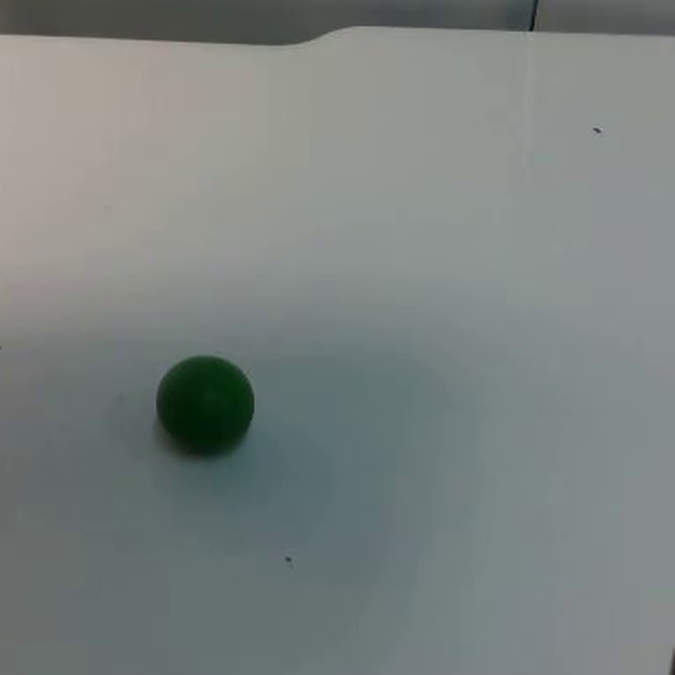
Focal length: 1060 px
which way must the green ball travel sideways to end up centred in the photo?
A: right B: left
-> A
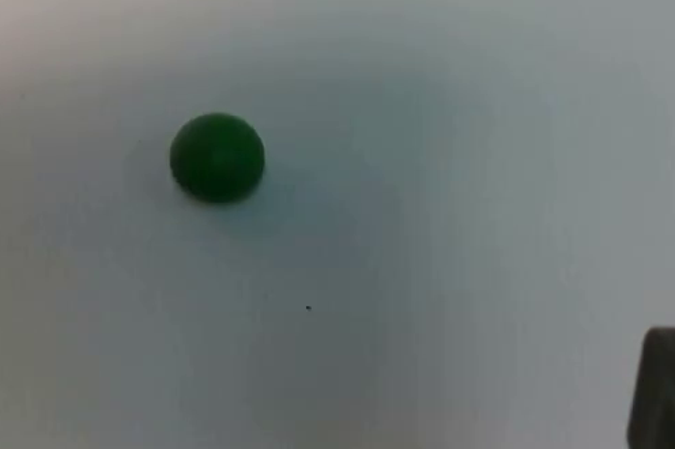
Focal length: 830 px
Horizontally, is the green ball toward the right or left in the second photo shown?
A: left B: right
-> A
